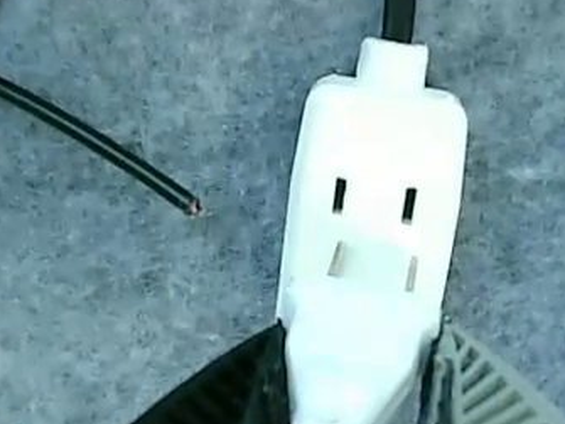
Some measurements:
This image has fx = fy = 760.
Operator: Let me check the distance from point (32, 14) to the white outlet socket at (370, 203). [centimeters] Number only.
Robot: 7.2
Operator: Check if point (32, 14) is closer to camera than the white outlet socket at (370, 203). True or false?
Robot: false
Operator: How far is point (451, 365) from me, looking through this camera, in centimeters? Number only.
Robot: 11.7
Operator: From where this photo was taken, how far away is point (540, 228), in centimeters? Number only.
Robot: 14.8
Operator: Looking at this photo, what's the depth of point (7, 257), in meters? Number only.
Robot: 0.161
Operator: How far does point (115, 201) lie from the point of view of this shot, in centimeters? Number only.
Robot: 15.5
